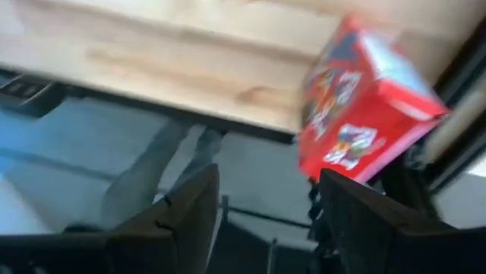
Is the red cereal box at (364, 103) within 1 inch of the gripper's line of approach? nope
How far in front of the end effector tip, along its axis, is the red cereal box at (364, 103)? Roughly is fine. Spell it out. one inch
